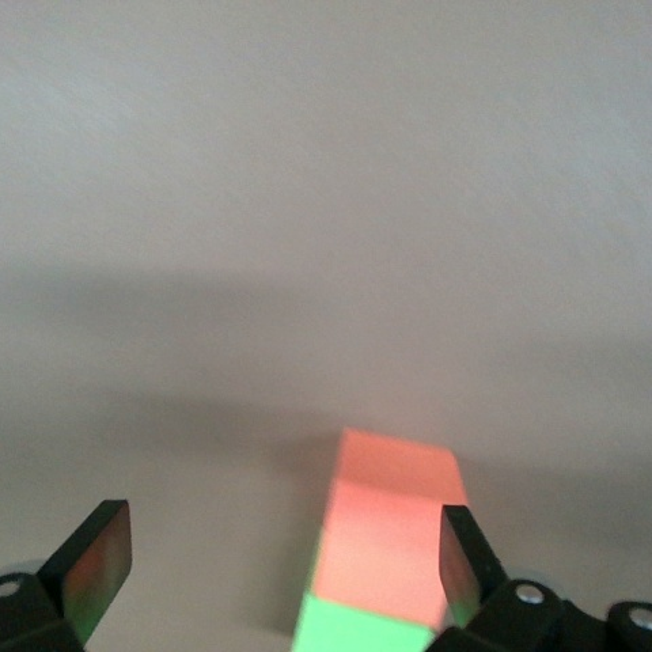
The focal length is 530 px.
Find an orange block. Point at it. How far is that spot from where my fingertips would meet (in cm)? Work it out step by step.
Where the fingertips would meet: pixel (286, 530), depth ≈ 16.4 cm
Orange block: pixel (391, 488), depth ≈ 22.9 cm
Forward = object depth - fingertip depth = 22.9 - 16.4 = 6.5 cm
Right of the fingertips ≈ 4.2 cm
Down from the fingertips ≈ 0.6 cm
Total distance = √(forward² + right² + down²) = √(6.5² + 4.2² + 0.6²) = 7.8 cm
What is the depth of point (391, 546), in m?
0.22
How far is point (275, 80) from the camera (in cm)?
25.2
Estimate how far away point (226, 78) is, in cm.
25.5
